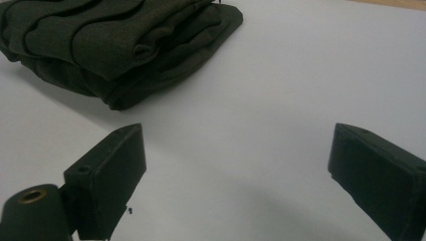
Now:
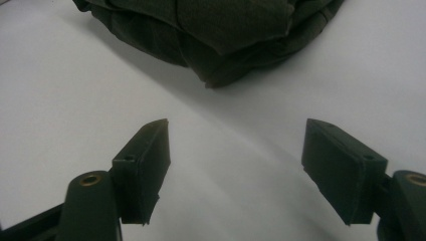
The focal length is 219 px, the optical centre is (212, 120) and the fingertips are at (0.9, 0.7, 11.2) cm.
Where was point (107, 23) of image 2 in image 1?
[33, 69]
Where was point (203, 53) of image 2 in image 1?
[102, 82]
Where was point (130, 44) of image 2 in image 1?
[53, 84]
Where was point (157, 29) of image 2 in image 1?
[69, 69]
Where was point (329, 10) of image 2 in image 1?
[207, 50]
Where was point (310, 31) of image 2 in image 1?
[186, 64]
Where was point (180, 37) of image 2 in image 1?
[82, 72]
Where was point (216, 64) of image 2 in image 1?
[110, 89]
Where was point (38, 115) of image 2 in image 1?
out of view
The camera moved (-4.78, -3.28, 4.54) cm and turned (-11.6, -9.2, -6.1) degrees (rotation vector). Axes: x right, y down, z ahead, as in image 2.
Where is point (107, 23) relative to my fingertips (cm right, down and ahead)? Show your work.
In image 1: (33, 69)
Lens distortion: small
Corrected for the turn = (33, 69) rotated by (11.6, 9.2, 6.1) degrees = (83, 11)
Parallax in x = 83 − 107 = -24 px
Pixels from centre = 83 − 212 = -129 px
Depth = (focal length × move right − pixels from centre × move ahead) ÷ parallax = (219 × (-4.78) − (-129) × 4.54) ÷ (-24) = (-1046.82 − (-585.66)) ÷ (-24) = -461.16 ÷ (-24) = 19.2 cm
Right of the camera ≈ -9.4 cm
Down from the camera ≈ -8.6 cm
From the fingertips = (right, down, depth) − fingertips = (-9.4, -8.6, 19.2) − (0.9, 0.7, 11.2) = (-10.3, -9.3, 8.0) cm
Between the fingers? no
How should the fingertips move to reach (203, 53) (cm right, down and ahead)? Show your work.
In image 1: (102, 82)
Lens distortion: small
Corrected for the turn = (102, 82) rotated by (11.6, 9.2, 6.1) degrees = (145, 28)
Parallax in x = 145 − 203 = -58 px
Pixels from centre = 145 − 212 = -67 px
Depth = (focal length × move right − pixels from centre × move ahead) ÷ parallax = (219 × (-4.78) − (-67) × 4.54) ÷ (-58) = (-1046.82 − (-304.18)) ÷ (-58) = -742.64 ÷ (-58) = 12.8 cm
Right of the camera = (x − centre x) × depth ÷ focal length = (203 − 212) × 12.8 ÷ 219 = -0.5 cm
Down from the camera = (y − centre y) × depth ÷ focal length = (53 − 120) × 12.8 ÷ 219 = -3.9 cm
From the fingertips = (right, down, depth) − fingertips = (-0.5, -3.9, 12.8) − (0.9, 0.7, 11.2) = (-1.4, -4.6, 1.6) cm
Between the fingers? no
